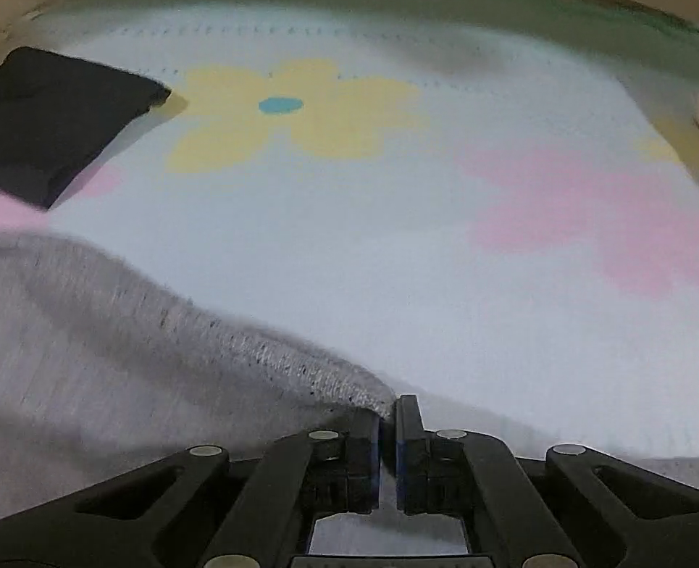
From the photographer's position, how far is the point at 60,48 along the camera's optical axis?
658 millimetres

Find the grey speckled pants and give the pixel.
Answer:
(54, 353)

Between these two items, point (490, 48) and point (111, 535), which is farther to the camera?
point (490, 48)

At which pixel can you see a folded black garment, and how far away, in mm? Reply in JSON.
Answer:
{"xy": [32, 127], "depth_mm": 462}

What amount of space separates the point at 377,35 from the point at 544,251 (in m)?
0.437

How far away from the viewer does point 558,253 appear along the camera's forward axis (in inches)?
17.11

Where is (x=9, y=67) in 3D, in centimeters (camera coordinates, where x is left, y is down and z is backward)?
(42.1, -26.5, -52.5)

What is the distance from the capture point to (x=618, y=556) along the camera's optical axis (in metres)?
0.060

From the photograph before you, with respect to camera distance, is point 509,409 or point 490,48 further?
point 490,48

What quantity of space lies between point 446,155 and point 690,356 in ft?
0.976

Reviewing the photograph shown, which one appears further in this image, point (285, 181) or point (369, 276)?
point (285, 181)

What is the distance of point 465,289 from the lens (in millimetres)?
401

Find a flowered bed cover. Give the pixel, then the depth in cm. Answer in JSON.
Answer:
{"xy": [410, 250], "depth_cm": 42.5}

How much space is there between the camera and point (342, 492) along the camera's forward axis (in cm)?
10.2

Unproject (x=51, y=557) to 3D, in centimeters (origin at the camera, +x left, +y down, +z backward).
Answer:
(4.2, 3.7, -5.9)

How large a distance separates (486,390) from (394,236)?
15.3cm

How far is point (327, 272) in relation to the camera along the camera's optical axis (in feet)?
1.322

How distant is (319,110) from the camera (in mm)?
561

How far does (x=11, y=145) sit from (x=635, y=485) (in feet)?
1.831

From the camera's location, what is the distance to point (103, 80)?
0.523 metres
